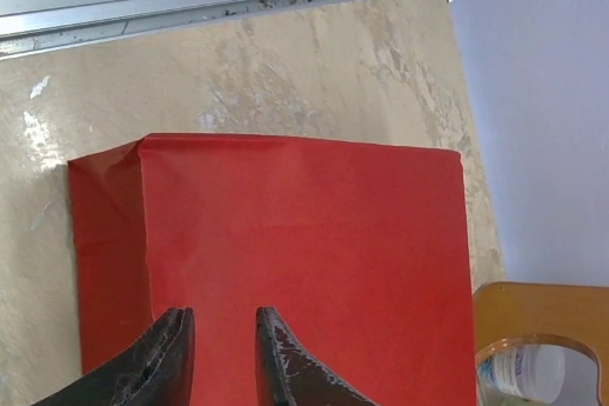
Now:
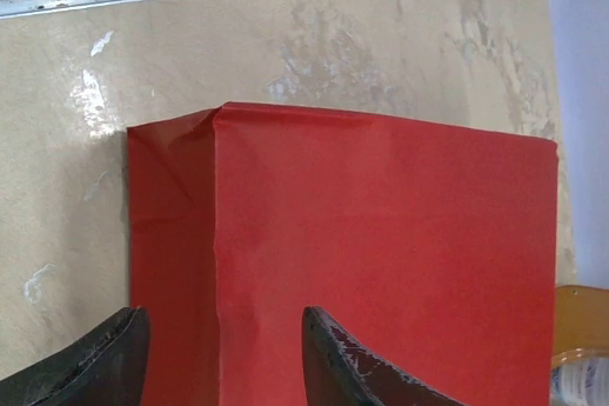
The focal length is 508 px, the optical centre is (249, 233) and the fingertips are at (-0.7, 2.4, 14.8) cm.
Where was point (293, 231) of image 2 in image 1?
[218, 242]
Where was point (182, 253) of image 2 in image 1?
[120, 268]
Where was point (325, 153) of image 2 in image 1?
[242, 173]
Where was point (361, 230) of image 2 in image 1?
[281, 238]
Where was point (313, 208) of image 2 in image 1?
[235, 222]
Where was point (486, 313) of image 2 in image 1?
[406, 308]
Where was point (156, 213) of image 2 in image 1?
[98, 237]
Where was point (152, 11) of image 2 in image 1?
[86, 55]
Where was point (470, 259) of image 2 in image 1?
[387, 260]
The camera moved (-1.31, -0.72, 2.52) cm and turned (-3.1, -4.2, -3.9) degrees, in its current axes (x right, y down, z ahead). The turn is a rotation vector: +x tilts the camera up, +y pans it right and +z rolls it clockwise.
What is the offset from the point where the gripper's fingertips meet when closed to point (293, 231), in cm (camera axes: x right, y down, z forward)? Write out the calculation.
Same point in image 1: (218, 242)
Lens distortion: small
Corrected for the turn = (218, 242) rotated by (3.1, 4.2, 3.9) degrees = (256, 214)
Parallax in x = 256 - 293 = -37 px
Pixels from centre = 256 - 249 = 7 px
Depth = (focal length * move right - pixels from centre * move ahead) / parallax = (508 * (-1.31) - 7 * 2.52) / (-37) = (-665.48 - 17.64) / (-37) = -683.12 / (-37) = 18.5 cm
Right of the camera = (x - centre x) * depth / focal length = (293 - 249) * 18.5 / 508 = 1.6 cm
Down from the camera = (y - centre y) * depth / focal length = (231 - 233) * 18.5 / 508 = -0.1 cm
Offset = (right, down, depth) - fingertips = (1.6, -0.1, 18.5) - (-0.7, 2.4, 14.8) = (2.3, -2.5, 3.7) cm
Would the fingertips close on that exact spot? no
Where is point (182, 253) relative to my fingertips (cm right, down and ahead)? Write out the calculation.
Same point in image 1: (120, 268)
Lens distortion: small
Corrected for the turn = (120, 268) rotated by (3.1, 4.2, 3.9) degrees = (158, 233)
Parallax in x = 158 - 182 = -24 px
Pixels from centre = 158 - 249 = -91 px
Depth = (focal length * move right - pixels from centre * move ahead) / parallax = (508 * (-1.31) - (-91) * 2.52) / (-24) = (-665.48 - (-229.32)) / (-24) = -436.16 / (-24) = 18.2 cm
Right of the camera = (x - centre x) * depth / focal length = (182 - 249) * 18.2 / 508 = -2.4 cm
Down from the camera = (y - centre y) * depth / focal length = (253 - 233) * 18.2 / 508 = 0.7 cm
Offset = (right, down, depth) - fingertips = (-2.4, 0.7, 18.2) - (-0.7, 2.4, 14.8) = (-1.7, -1.7, 3.4) cm
Would the fingertips close on that exact spot? no
